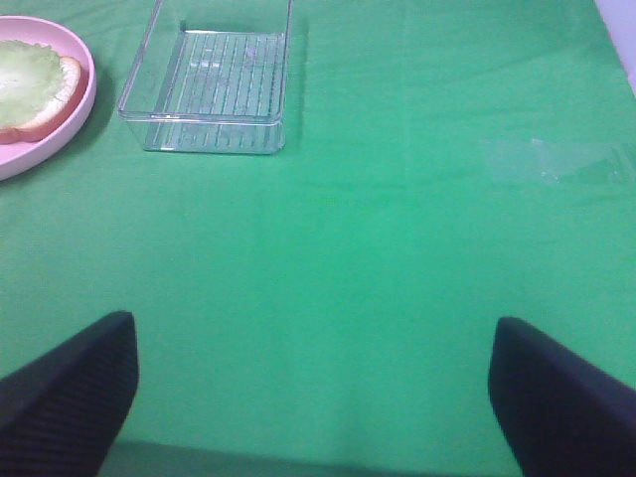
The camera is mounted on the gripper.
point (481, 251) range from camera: 37.5 cm
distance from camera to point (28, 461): 7.3 cm
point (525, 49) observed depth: 51.1 cm
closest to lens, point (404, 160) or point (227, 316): point (227, 316)
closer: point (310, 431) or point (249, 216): point (310, 431)
